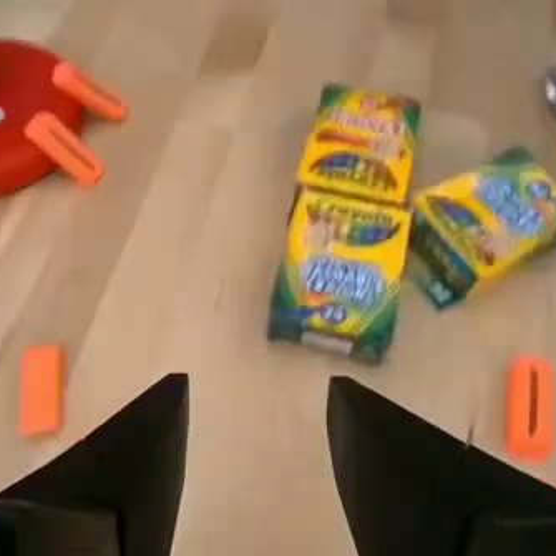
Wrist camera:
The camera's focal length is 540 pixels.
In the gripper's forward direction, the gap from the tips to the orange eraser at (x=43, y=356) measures 8.0 inches.
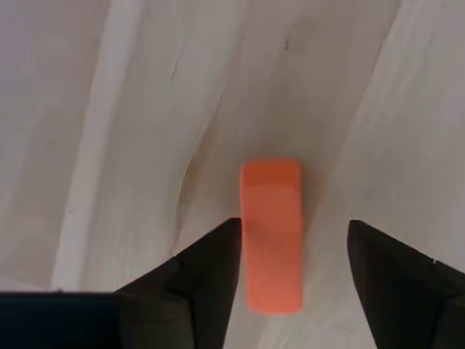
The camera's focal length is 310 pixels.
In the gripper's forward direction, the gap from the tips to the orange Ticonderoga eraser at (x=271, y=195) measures 0.2 inches.
